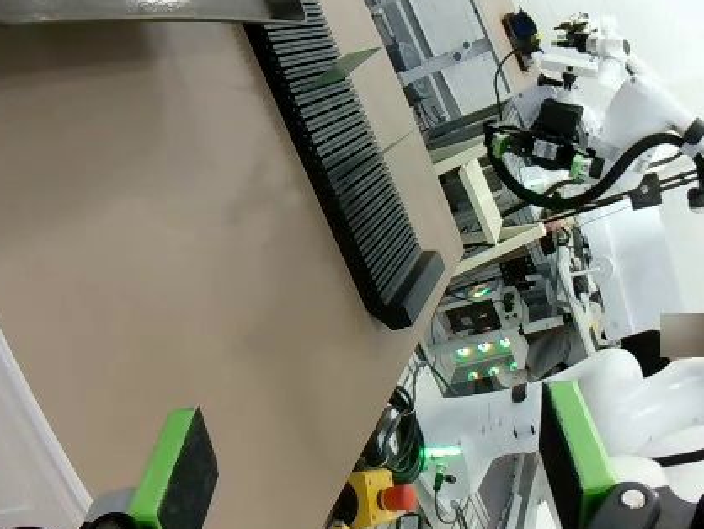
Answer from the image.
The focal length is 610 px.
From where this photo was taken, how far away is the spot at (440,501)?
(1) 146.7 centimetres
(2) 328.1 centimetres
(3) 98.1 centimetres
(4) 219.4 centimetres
3
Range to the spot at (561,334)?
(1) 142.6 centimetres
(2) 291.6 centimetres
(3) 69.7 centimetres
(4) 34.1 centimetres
2
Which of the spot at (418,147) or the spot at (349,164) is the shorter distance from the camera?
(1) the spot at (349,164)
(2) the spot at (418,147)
1
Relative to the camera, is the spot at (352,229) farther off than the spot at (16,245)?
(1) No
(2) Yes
2
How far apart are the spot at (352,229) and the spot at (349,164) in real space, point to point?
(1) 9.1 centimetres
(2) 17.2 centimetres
1
